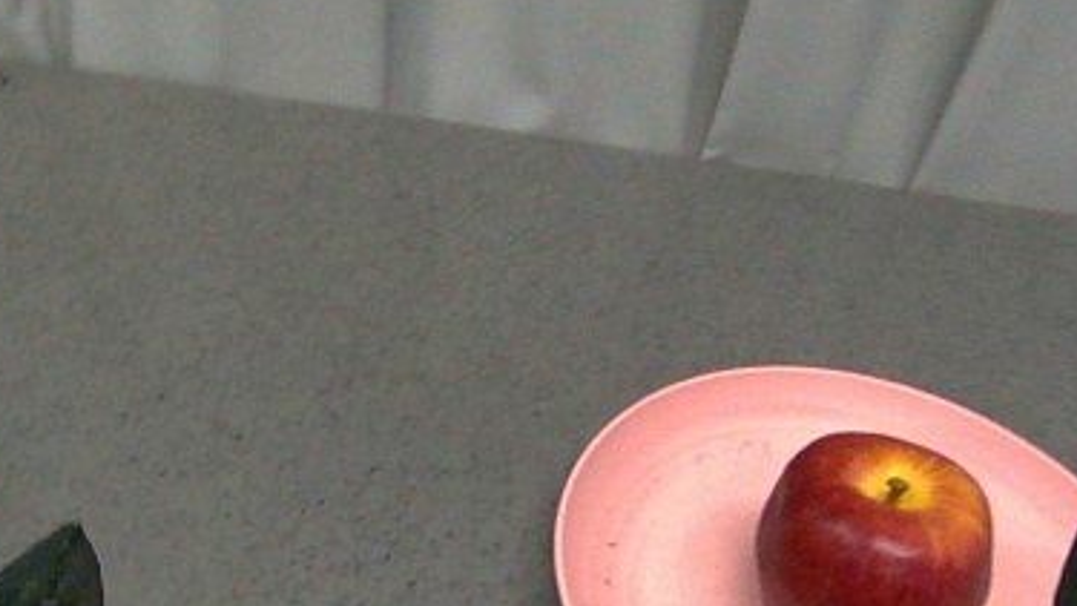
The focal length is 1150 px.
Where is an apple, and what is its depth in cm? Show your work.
Location: (874, 535)
Edge pixels: (756, 545), (988, 559)
Size in the image = sqrt((988 - 756)^2 + (559 - 545)^2) = 232 px
Real size ≈ 7.2 cm
Distance = focal length * real size / size in the image = 1150 * 7.2 / 232 = 35.7 cm
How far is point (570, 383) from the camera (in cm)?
52.9
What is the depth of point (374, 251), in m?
0.606
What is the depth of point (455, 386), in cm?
52.2
